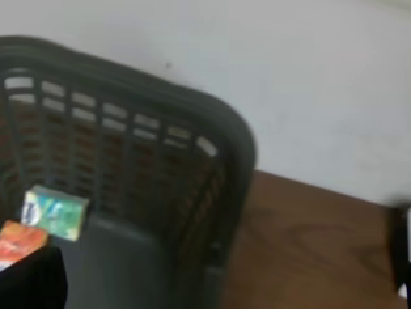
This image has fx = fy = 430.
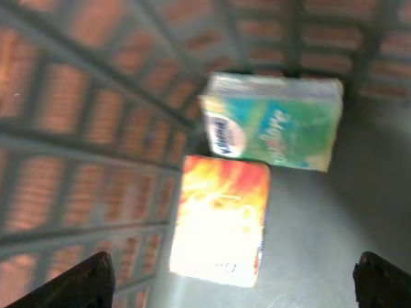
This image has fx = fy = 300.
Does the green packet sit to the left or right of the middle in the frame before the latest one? Left.
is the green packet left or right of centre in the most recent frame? Right.
